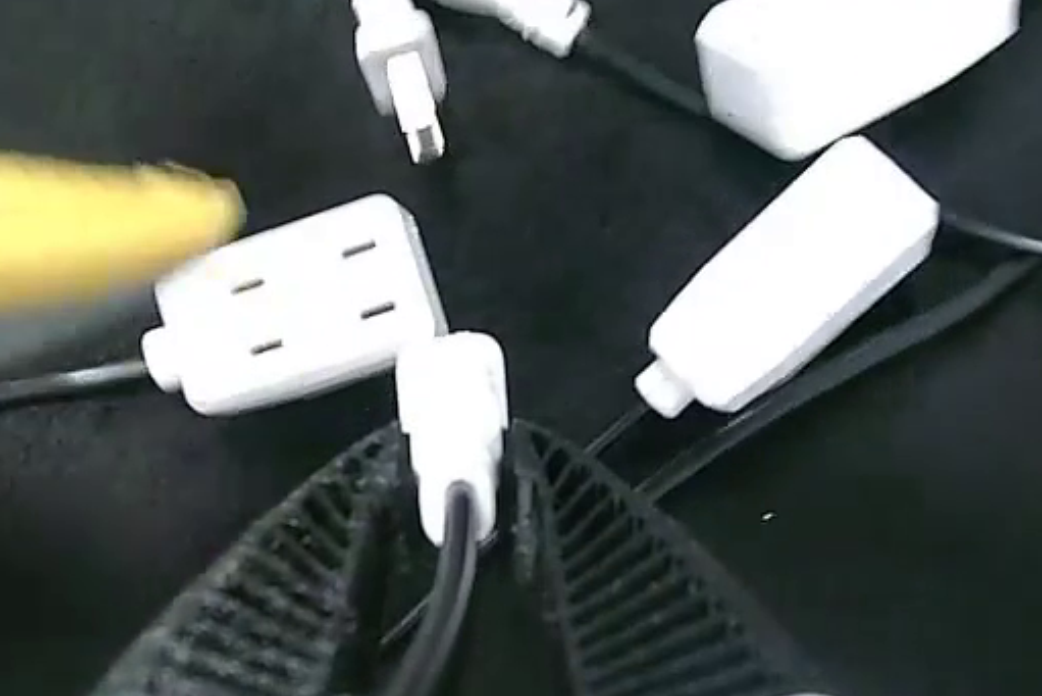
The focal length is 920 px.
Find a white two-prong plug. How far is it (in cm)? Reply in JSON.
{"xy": [455, 405], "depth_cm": 12.8}
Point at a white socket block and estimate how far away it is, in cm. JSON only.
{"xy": [288, 311], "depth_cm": 16.8}
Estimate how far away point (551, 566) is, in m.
0.103
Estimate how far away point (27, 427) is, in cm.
19.1
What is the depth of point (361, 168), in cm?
18.9
